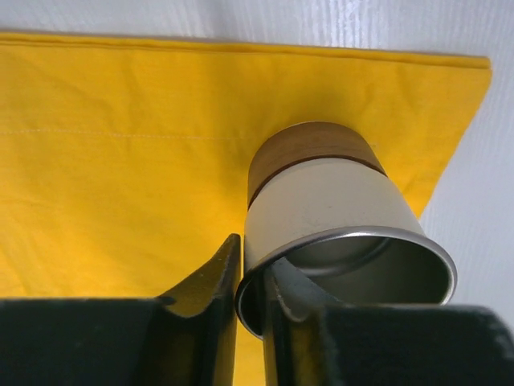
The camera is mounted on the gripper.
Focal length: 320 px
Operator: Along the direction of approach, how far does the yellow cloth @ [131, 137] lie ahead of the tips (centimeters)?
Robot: Roughly 4.6 cm
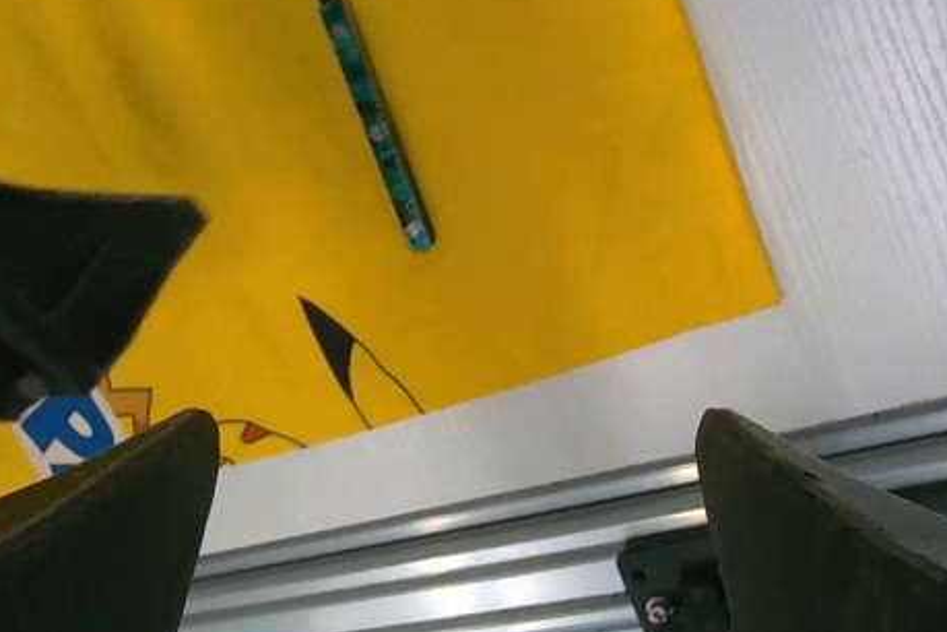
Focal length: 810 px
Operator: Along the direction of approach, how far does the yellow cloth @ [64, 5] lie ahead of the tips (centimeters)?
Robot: Roughly 28.1 cm
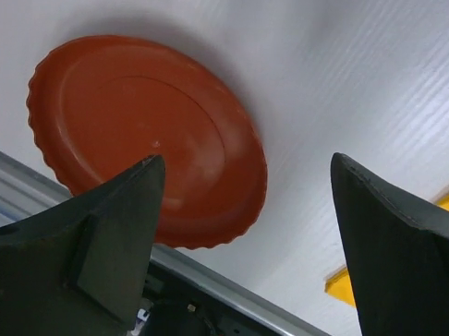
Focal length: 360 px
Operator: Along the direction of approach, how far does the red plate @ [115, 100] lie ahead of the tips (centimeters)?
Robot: Roughly 8.4 cm
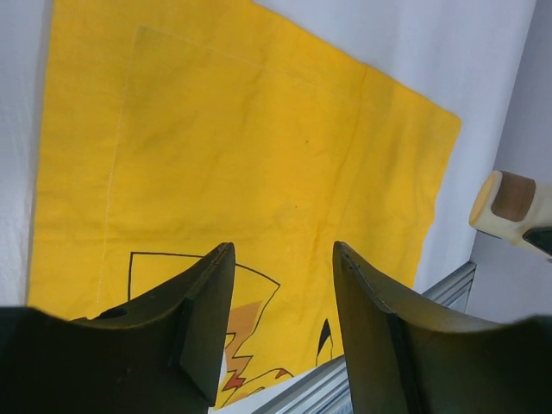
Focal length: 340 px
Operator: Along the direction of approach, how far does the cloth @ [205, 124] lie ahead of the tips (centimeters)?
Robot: Roughly 13.1 cm
